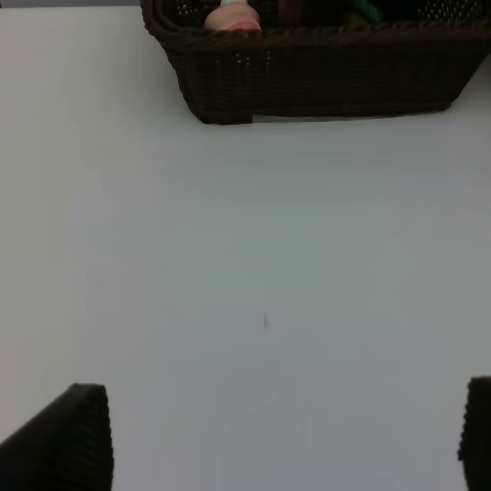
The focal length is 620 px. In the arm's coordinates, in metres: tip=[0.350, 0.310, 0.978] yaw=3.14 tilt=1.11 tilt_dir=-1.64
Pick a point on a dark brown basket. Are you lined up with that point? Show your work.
Dark brown basket: at (325, 73)
Going straight down, the gripper lands: below the picture
Offset right in the picture ≈ 0.069 m
Offset up in the picture ≈ 0.381 m
Picture right, in the arm's axes = (cos(yaw), sin(yaw)) = (cos(3.14), sin(3.14)) = (-1.000, 0.002)
Picture up, in the arm's axes = (-sin(yaw), cos(yaw)) = (-0.002, -1.000)
Move = offset right × picture right + offset up × picture up = 0.069 × (-1.000, 0.002) + 0.381 × (-0.002, -1.000) = (-0.070, -0.381) m
New position = tip + move = (0.350, 0.310) + (-0.070, -0.381) = (0.280, -0.071) m
Length of the move = √((-0.070)² + (-0.381)²) = 0.387 m
Lined up (within 0.02 m)? 0.387 ≥ 0.02, so no
